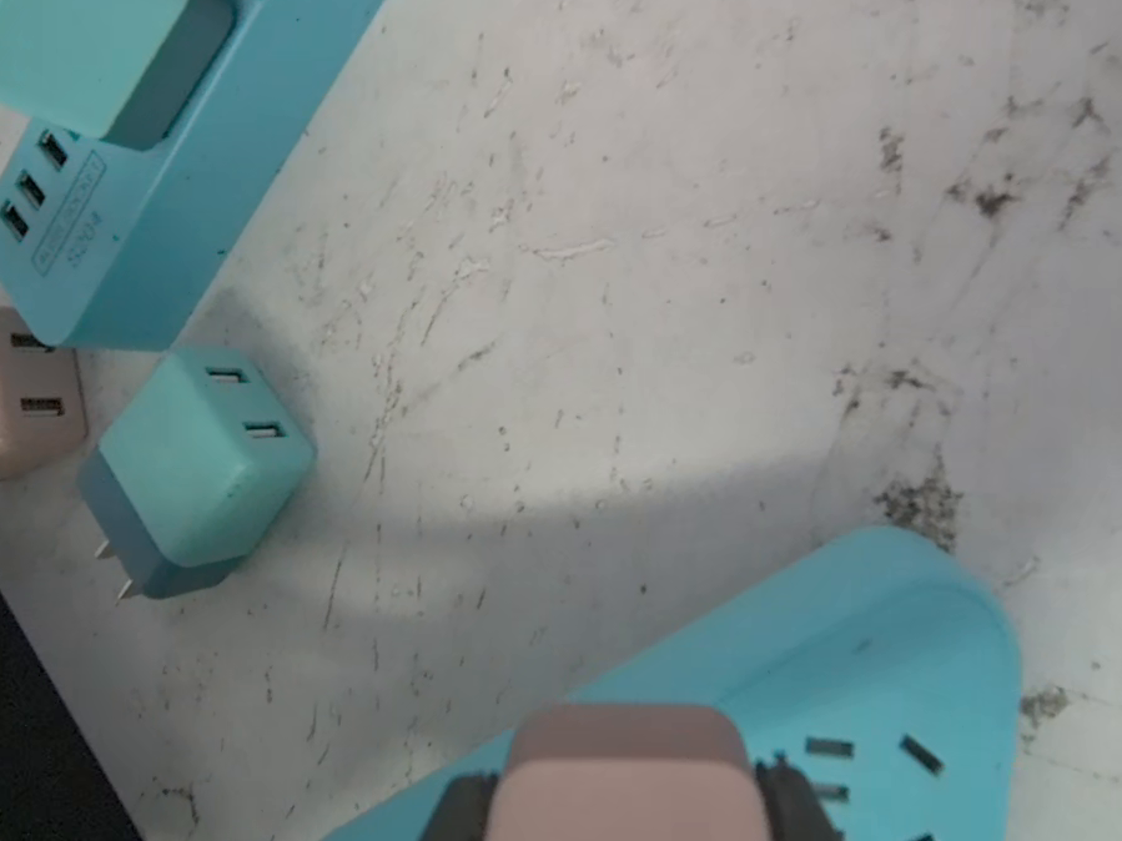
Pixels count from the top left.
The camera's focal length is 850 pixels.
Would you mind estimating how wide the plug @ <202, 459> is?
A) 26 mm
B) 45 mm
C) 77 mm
B
